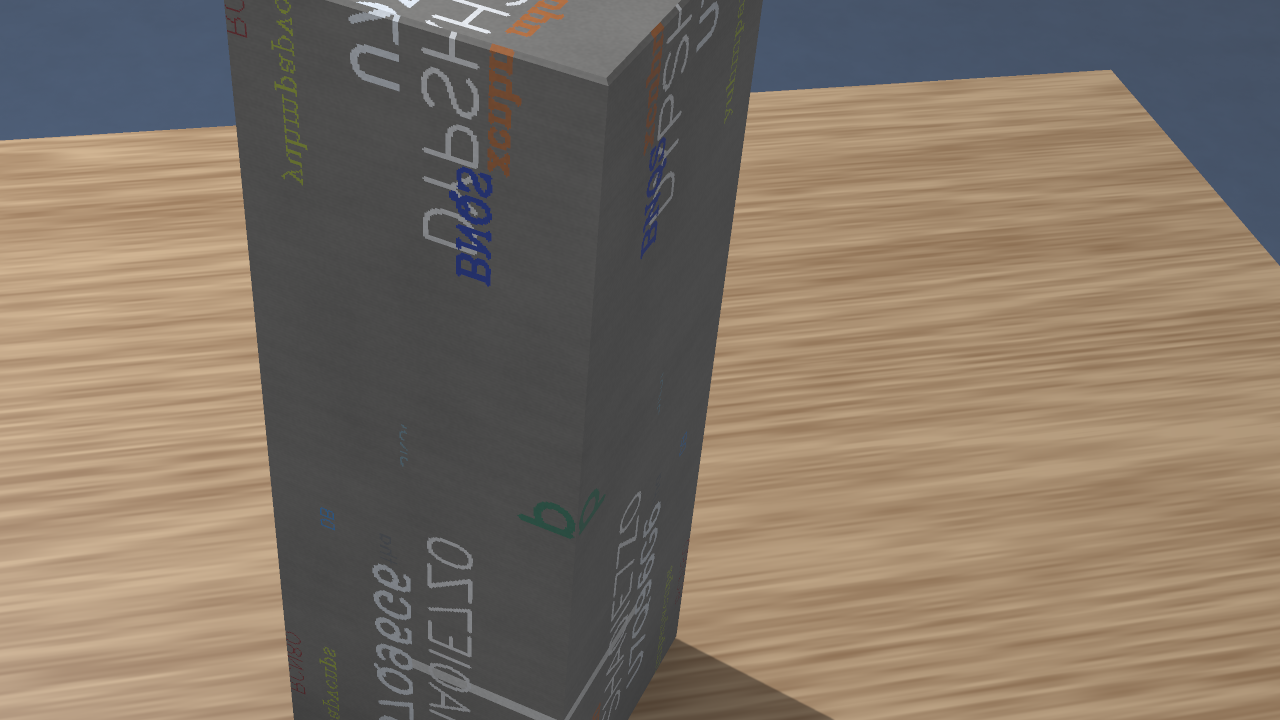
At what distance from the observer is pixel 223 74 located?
1879 mm

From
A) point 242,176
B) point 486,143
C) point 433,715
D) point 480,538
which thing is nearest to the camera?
point 486,143

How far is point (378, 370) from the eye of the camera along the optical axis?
31.4cm

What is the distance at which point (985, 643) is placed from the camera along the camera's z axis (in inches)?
17.50

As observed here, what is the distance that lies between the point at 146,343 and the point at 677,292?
0.799 feet

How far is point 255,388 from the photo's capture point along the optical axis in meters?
0.500

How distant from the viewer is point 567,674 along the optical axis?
346 mm

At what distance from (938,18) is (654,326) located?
1.875m

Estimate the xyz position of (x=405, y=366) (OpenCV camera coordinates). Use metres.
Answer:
(-0.044, 0.001, 0.311)

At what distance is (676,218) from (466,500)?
0.070 metres

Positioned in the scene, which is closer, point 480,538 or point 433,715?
point 480,538

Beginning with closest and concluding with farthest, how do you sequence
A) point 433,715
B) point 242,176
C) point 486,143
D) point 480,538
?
point 486,143 < point 242,176 < point 480,538 < point 433,715

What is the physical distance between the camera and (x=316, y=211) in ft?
0.973

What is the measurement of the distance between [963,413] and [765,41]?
1.568m

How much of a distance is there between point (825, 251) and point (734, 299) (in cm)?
4.5

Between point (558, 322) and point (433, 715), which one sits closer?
point (558, 322)

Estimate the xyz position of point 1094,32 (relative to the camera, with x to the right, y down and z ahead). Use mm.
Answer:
(579, -417, 2110)

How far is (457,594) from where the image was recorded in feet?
1.131

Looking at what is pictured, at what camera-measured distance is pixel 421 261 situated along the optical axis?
293 millimetres

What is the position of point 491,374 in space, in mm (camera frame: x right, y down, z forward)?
(-27, 3, 302)

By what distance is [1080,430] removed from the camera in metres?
0.513

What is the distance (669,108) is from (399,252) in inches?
2.13
